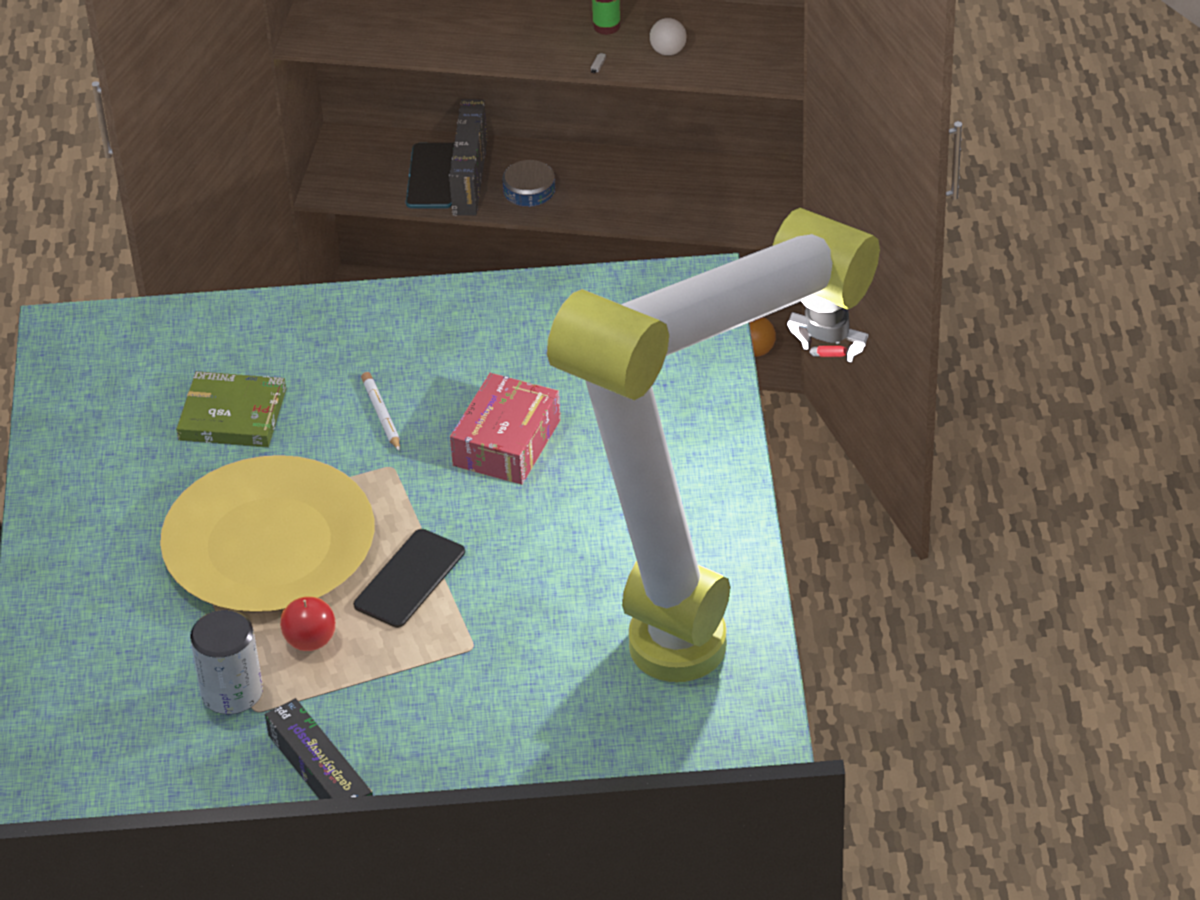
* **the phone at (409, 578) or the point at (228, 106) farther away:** point at (228, 106)
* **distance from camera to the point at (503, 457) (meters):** 4.14
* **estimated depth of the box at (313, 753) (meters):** 3.81
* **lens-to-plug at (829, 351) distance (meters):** 4.03
